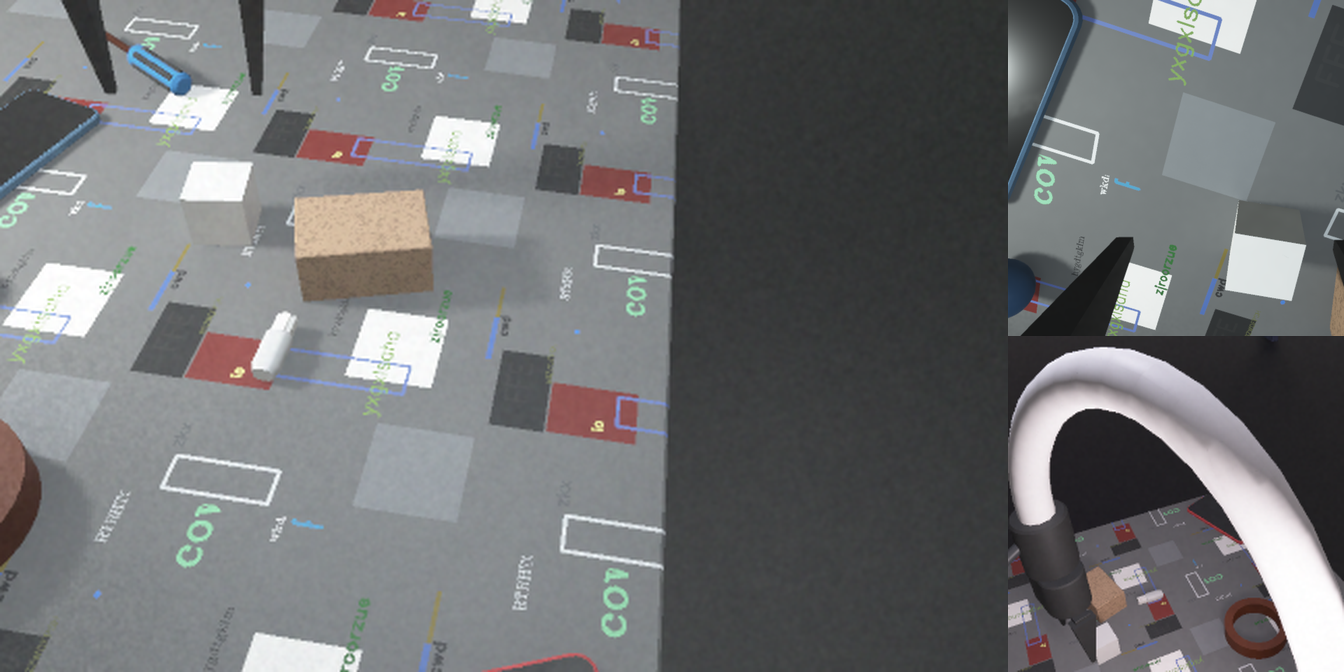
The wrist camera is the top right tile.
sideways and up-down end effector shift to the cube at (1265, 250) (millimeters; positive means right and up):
18, -31
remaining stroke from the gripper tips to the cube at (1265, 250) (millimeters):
38
